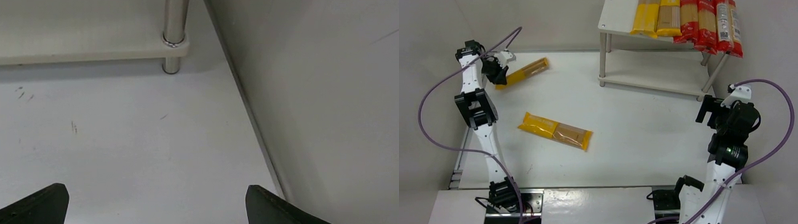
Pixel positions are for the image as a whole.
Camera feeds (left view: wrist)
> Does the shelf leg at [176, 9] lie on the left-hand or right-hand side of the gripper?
Right
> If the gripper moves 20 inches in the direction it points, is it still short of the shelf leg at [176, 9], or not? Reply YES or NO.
NO
